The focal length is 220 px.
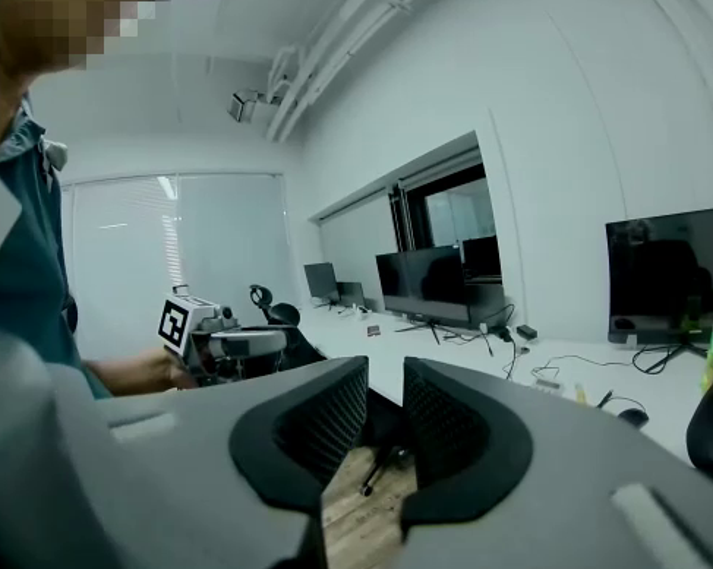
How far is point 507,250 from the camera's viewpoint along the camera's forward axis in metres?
0.88

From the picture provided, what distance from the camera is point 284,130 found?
2275mm

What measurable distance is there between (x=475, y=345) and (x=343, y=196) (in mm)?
1687

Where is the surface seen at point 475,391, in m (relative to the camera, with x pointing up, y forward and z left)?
(-0.041, 0.073, -0.043)

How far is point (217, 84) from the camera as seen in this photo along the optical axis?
1.97 m

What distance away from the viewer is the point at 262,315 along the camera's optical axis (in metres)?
2.53

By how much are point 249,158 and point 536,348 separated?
3193 millimetres

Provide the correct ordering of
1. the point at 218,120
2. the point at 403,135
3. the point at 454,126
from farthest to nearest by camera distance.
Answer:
the point at 218,120
the point at 403,135
the point at 454,126

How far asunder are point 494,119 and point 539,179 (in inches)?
15.19

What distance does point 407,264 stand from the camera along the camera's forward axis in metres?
1.18

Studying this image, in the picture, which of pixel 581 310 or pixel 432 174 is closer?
pixel 581 310

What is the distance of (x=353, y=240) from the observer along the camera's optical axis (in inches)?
88.62

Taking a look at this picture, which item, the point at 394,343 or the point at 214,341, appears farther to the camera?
the point at 394,343

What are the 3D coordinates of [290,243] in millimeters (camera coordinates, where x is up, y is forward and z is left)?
(493, 2670, 820)

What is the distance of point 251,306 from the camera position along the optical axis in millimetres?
2469

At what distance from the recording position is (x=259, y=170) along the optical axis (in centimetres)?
242.0

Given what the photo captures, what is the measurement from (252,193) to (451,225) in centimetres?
227.5

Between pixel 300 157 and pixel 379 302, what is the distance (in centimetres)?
218.3

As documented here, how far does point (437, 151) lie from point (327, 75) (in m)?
1.32

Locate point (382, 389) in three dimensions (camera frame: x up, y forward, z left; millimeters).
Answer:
(-395, 794, -91)

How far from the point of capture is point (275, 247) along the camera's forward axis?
2.60 meters

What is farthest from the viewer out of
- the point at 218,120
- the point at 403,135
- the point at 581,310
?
the point at 218,120

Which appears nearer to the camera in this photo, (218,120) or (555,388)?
(555,388)
